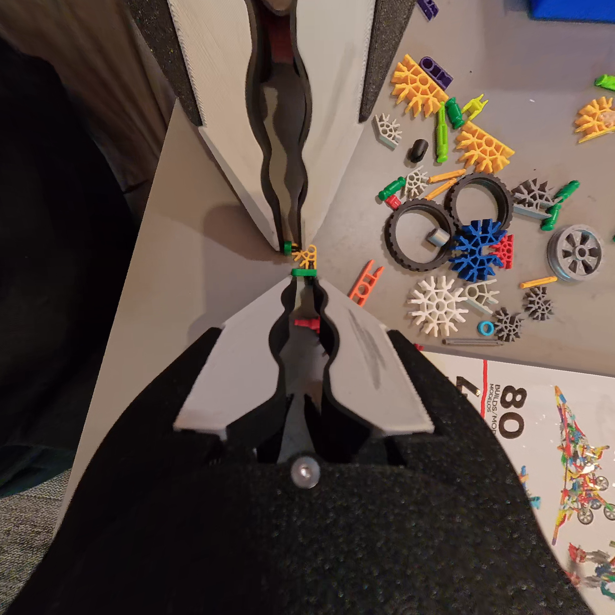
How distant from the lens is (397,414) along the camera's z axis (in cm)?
6.7

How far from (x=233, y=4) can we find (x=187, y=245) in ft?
0.326

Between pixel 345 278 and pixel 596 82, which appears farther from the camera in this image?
pixel 596 82

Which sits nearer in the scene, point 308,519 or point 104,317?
point 308,519

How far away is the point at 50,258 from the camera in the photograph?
0.134 m

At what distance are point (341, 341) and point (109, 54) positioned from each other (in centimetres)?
32.5

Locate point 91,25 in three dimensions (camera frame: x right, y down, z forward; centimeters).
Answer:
(-18.5, -24.1, 22.1)

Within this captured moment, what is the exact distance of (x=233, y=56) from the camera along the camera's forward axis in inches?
3.41

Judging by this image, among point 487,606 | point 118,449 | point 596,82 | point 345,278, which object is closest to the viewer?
point 487,606

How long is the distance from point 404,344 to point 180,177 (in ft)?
0.486

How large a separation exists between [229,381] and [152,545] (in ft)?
0.122

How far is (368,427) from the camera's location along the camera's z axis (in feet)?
0.213

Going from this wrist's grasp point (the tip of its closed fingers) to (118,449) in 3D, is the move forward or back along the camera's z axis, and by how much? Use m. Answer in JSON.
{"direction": "back", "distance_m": 0.094}

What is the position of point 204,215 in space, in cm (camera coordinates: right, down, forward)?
(-5.9, -5.3, 14.8)

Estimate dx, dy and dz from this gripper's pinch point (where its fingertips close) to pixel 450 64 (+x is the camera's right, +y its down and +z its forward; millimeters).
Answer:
(93, -145, 17)

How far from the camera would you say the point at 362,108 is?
0.096m

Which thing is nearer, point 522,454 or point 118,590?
point 118,590

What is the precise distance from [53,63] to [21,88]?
12.1cm

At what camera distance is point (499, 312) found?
16.7 centimetres

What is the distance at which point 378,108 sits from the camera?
16.3 centimetres

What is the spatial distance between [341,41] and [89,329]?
186mm

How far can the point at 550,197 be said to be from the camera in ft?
0.557

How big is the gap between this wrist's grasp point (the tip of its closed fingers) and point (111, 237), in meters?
0.138

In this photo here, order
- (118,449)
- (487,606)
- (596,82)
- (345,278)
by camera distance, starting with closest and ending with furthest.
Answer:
(487,606) < (118,449) < (345,278) < (596,82)

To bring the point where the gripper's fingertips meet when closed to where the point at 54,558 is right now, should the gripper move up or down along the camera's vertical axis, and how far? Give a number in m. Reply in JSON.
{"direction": "down", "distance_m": 0.057}

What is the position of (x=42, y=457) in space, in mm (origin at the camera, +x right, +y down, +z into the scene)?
(-193, 109, 188)

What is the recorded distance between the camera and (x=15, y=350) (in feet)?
0.404
